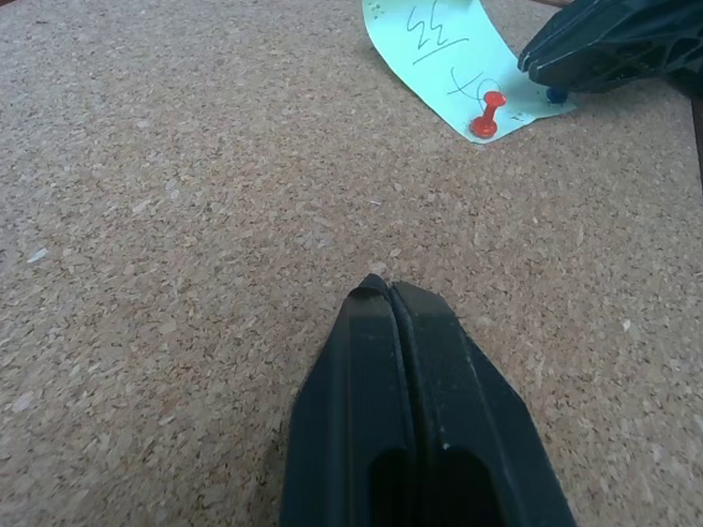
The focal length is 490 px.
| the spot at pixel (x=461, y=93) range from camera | 17.0 centimetres |
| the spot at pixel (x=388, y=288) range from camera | 10.3 centimetres |
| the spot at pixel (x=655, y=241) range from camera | 13.0 centimetres |
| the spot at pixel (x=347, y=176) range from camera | 13.5 centimetres |
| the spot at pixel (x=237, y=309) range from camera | 10.4 centimetres |
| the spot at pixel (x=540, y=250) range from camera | 12.4 centimetres |
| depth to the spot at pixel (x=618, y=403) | 9.8 centimetres |
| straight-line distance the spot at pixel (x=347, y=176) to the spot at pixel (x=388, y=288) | 4.5 centimetres |
